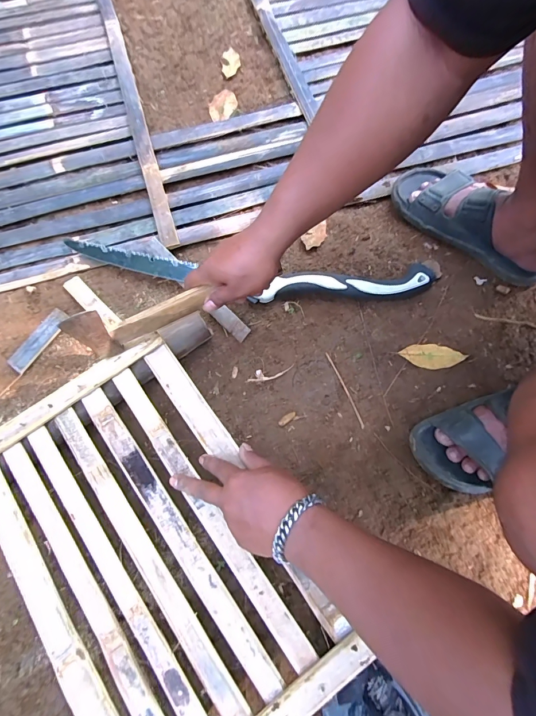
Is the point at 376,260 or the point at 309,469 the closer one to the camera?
the point at 309,469

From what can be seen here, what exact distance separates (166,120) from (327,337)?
1.816 feet

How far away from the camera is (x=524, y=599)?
1.531 feet

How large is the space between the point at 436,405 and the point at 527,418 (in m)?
0.334

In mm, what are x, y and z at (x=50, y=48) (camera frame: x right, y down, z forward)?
(-455, -645, 740)

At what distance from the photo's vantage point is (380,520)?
496 millimetres

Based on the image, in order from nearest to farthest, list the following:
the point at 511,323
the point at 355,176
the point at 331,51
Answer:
the point at 355,176 < the point at 511,323 < the point at 331,51

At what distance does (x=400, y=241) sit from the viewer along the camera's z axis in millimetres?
625

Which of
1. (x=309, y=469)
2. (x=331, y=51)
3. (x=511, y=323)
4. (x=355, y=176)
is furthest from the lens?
(x=331, y=51)

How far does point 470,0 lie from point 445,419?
44.4 cm

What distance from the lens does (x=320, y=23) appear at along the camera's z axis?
0.772 meters

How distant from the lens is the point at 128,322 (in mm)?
451

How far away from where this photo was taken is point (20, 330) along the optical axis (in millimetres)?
571

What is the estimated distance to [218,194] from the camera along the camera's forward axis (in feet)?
2.095

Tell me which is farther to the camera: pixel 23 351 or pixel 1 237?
pixel 1 237

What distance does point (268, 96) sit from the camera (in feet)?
2.372

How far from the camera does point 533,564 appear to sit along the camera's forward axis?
0.672 feet

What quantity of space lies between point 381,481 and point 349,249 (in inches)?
15.12

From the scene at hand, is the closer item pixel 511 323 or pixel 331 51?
pixel 511 323

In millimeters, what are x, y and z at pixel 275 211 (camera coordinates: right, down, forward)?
(8, -157, 381)

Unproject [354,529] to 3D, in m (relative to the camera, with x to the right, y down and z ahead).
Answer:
(0.079, 0.155, 0.321)

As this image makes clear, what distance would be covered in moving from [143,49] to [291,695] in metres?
1.126

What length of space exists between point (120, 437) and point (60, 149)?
1.883 ft
